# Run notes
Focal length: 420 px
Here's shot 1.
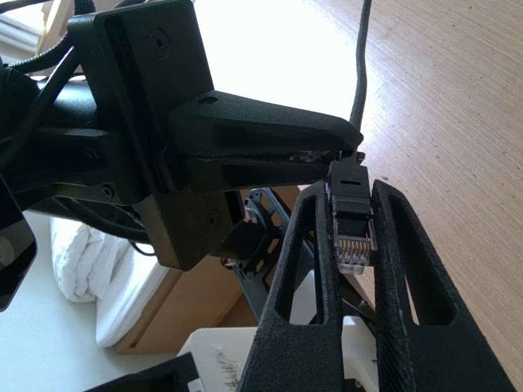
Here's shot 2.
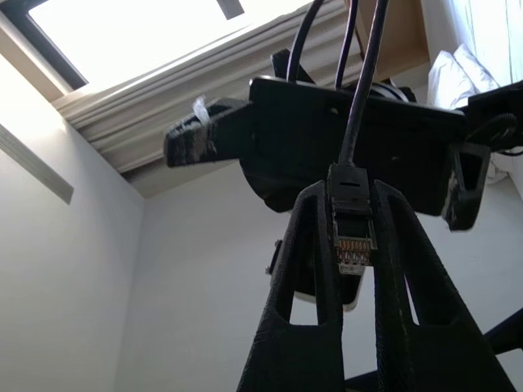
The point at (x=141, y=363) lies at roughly 2845mm from the camera.
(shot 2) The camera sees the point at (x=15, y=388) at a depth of 2531mm.
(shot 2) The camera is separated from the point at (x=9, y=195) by 2927mm.
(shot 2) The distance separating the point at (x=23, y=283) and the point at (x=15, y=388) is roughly 643mm.
